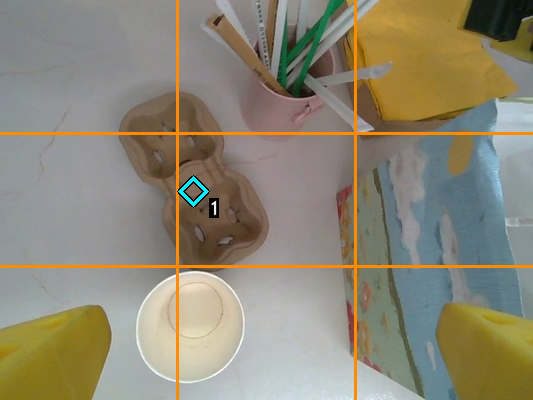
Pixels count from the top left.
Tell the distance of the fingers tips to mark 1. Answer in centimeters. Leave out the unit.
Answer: 29.0
